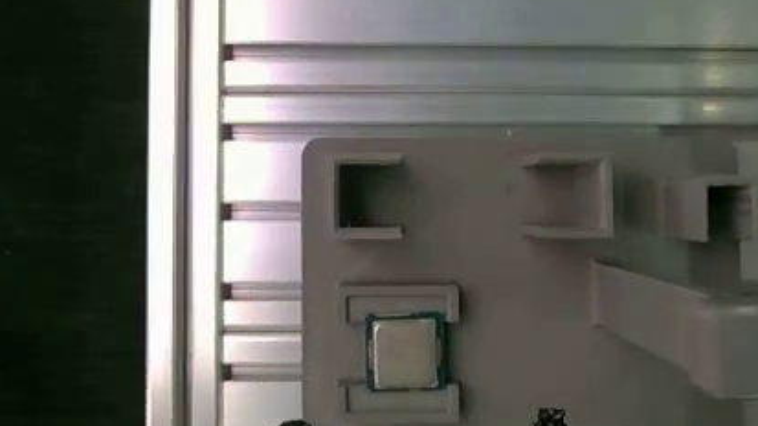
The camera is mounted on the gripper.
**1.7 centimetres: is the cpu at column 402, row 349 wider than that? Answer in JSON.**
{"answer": true}

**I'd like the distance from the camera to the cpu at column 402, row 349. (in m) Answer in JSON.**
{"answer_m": 0.341}

